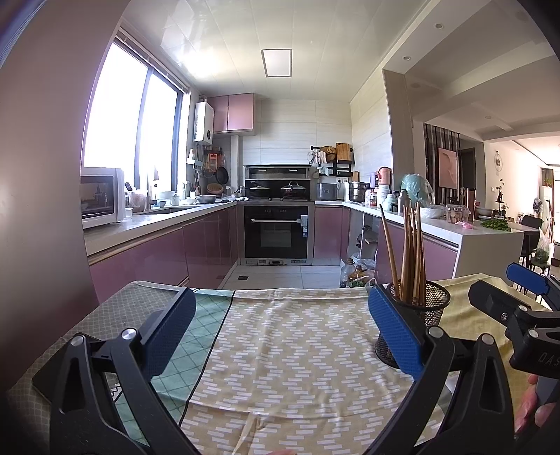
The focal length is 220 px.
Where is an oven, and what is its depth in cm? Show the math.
Position in the image: (277, 235)
Edges: (242, 232), (313, 233)
Span in the image = √((313 - 242)² + (233 - 232)²) = 71 px
Physical span ≈ 81.9 cm
Depth = focal length × physical span / span in the image = 220 × 81.9 / 71 = 253.8 cm
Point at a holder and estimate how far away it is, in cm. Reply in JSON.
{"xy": [425, 308], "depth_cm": 18.2}
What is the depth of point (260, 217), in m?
2.476
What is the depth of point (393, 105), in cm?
160.8
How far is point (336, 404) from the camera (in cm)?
16.3
